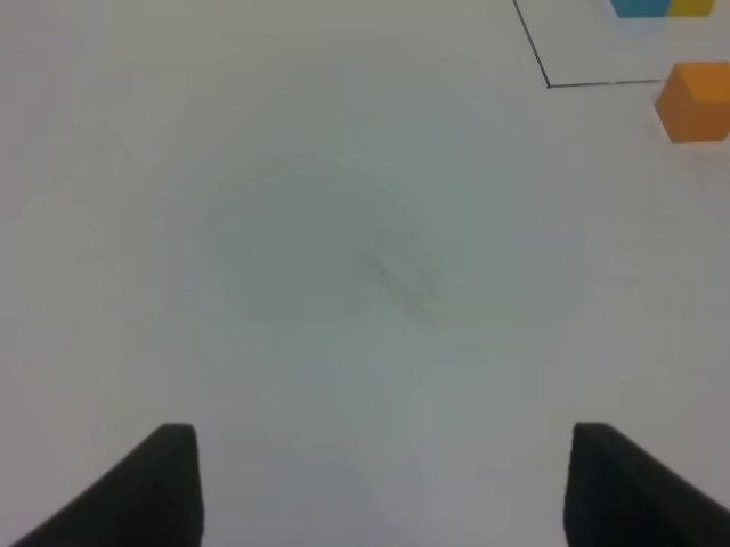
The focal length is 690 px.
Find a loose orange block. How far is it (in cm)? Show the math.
Pixel: (695, 101)
Edges: (692, 62), (692, 141)
Size in the image = 141 - 62 = 79 px
Physical size ≈ 5.6 cm
Depth = focal length × physical size / size in the image = 690 × 5.6 / 79 = 48.9 cm
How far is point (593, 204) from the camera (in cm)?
46.3
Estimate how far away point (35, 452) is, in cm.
35.6
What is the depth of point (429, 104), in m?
0.515
